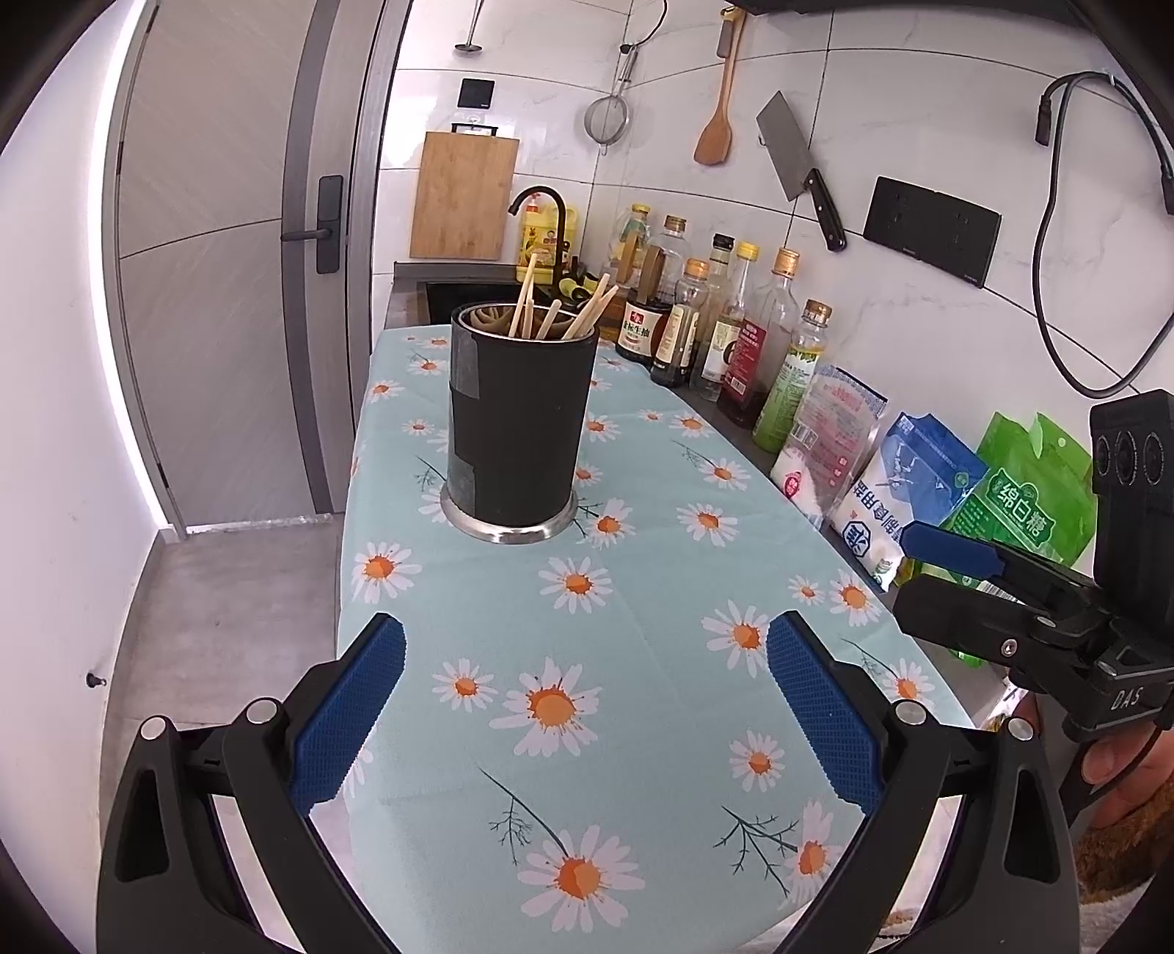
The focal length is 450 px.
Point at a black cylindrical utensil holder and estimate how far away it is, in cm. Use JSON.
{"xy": [519, 423], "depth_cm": 30.6}
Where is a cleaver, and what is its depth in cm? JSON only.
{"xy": [800, 169], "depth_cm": 46.5}
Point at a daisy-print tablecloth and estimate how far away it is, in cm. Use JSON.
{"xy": [646, 661], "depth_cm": 28.8}
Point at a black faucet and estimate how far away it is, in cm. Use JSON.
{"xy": [560, 232], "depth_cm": 102.4}
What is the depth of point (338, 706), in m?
0.07
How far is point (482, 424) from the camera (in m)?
0.31
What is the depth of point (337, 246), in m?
0.96
